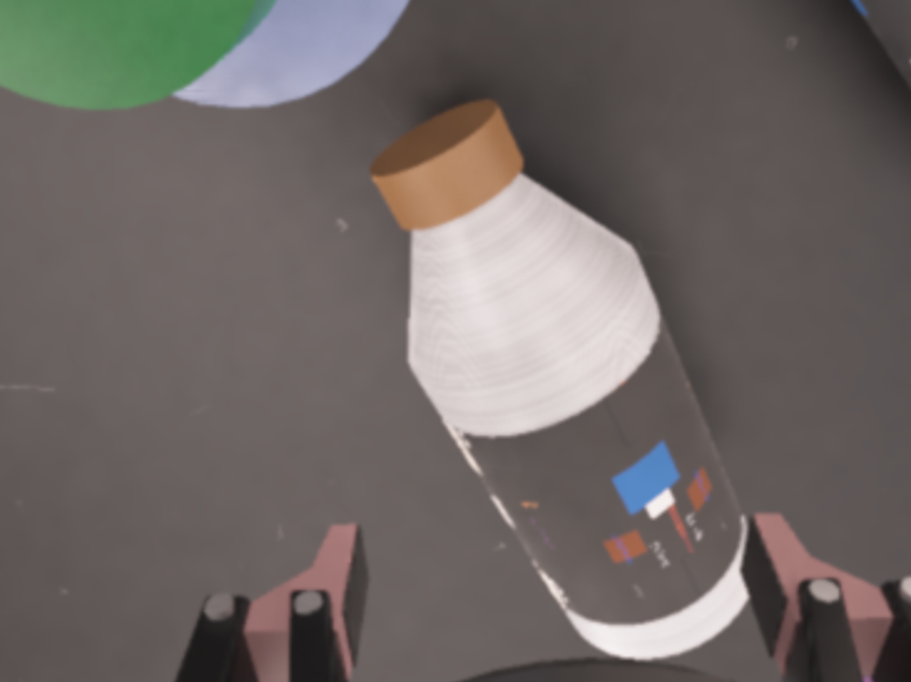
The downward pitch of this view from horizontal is 59°.
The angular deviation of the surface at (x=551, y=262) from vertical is 43°.
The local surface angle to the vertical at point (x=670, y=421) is 40°.
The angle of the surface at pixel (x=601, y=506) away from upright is 90°.
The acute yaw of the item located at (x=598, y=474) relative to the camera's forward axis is 27°.
